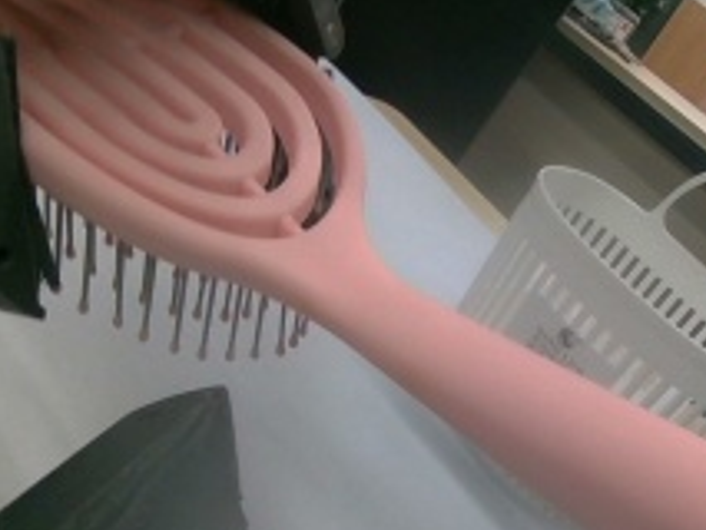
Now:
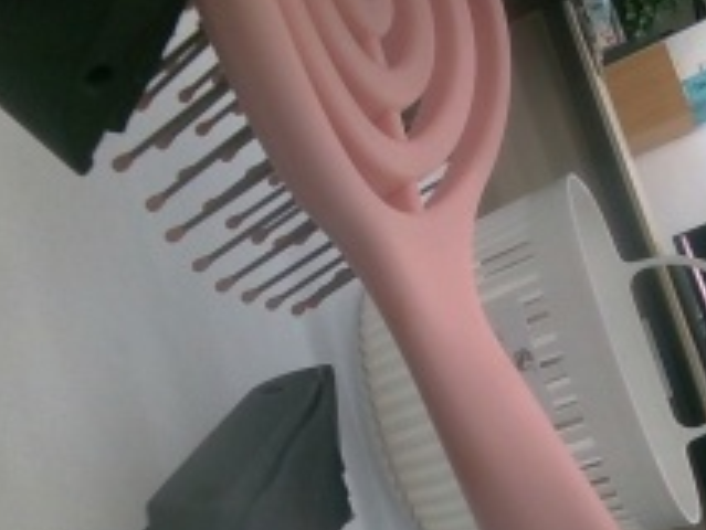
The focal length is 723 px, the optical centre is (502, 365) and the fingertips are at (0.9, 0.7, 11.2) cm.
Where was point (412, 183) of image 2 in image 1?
[284, 217]
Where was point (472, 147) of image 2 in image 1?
[340, 173]
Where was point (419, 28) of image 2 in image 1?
[249, 118]
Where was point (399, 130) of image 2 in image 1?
[257, 189]
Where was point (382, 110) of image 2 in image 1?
[236, 184]
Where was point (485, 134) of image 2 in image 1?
[346, 159]
